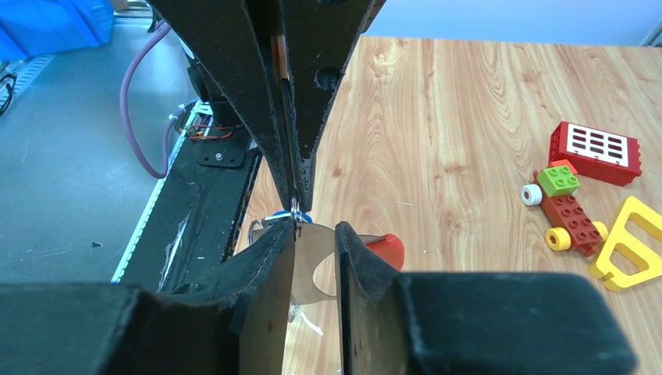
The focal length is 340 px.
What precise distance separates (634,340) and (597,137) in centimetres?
26.1

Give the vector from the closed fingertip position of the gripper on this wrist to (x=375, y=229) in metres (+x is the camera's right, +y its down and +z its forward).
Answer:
(0.067, 0.038, 0.284)

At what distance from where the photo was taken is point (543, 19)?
65.1cm

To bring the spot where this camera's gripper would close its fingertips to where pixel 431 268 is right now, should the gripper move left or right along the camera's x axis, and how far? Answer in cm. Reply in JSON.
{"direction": "right", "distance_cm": 13.1}

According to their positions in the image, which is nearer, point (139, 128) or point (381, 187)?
point (381, 187)

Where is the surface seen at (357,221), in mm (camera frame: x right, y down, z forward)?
(39, 47, 441)

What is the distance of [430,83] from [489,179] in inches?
8.37

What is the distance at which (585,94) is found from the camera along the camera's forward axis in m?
0.558

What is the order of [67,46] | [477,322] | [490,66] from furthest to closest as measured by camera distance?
[67,46]
[490,66]
[477,322]

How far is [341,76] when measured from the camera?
98mm

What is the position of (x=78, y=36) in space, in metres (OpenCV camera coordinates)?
(-0.495, -0.296, 0.659)

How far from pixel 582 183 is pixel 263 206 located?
0.443 metres

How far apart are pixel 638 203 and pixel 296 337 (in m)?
0.456

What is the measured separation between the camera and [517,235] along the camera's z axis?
0.421 meters

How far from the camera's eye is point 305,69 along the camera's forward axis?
0.306 feet

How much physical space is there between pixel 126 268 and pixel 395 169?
0.377m

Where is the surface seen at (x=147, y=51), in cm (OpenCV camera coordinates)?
(-20.8, -15.5, 38.3)

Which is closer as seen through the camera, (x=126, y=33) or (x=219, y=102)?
(x=219, y=102)

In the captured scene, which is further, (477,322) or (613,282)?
(613,282)

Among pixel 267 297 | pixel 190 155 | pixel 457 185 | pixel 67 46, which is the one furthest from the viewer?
pixel 67 46

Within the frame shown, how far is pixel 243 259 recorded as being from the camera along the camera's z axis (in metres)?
0.097

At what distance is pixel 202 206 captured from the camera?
1.507 feet

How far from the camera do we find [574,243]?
388mm

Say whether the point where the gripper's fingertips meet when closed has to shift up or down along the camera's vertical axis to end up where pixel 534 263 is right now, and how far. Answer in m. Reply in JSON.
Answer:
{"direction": "down", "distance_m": 0.076}

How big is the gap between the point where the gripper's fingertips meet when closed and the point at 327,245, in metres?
0.025

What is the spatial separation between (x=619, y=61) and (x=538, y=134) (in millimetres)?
269

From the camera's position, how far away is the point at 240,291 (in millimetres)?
71
